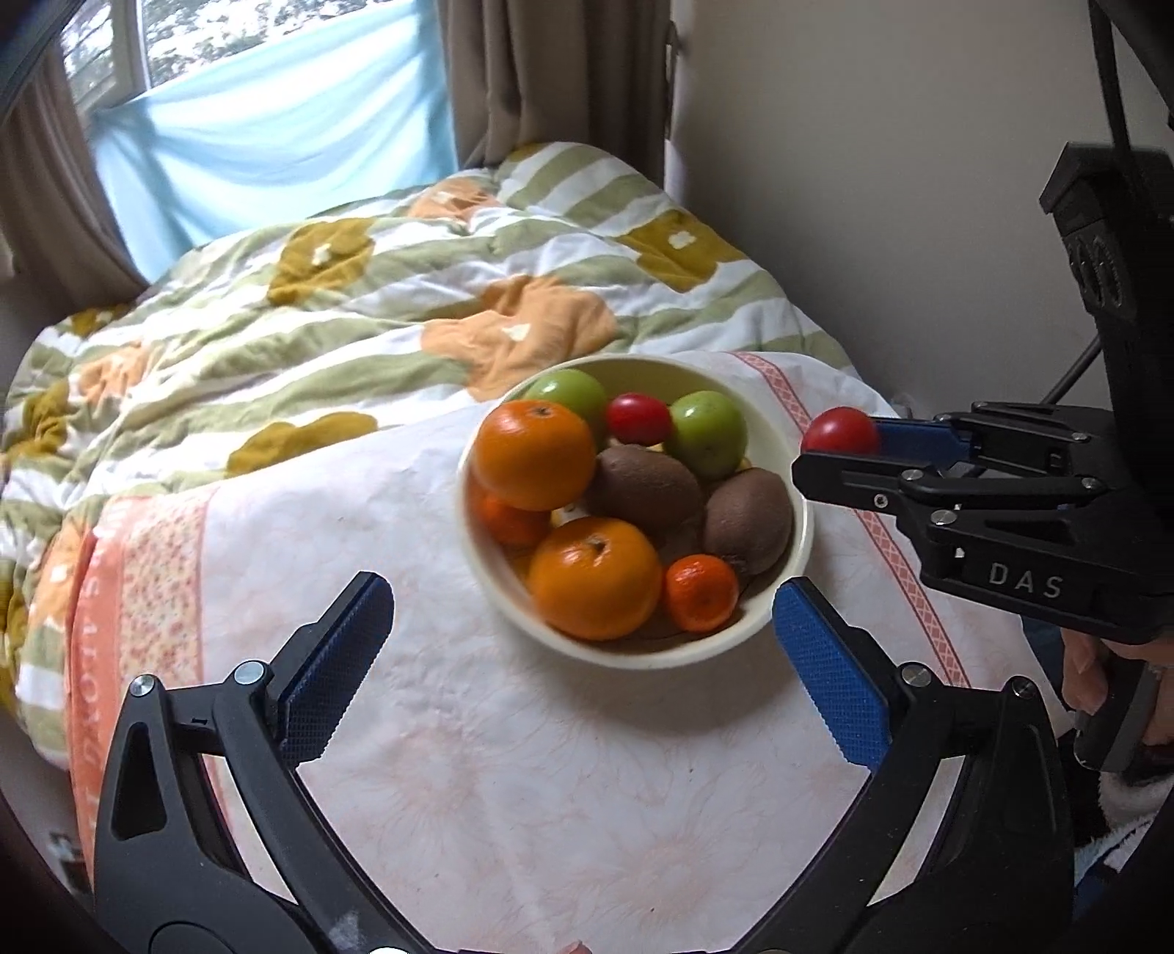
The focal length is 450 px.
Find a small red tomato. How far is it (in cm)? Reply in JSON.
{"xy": [637, 419], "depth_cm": 23.6}
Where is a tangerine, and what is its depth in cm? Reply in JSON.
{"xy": [596, 577], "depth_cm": 18.4}
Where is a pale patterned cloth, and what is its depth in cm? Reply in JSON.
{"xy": [527, 800], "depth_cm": 16.7}
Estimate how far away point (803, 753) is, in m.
0.177
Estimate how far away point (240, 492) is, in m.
0.265
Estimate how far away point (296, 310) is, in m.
0.660
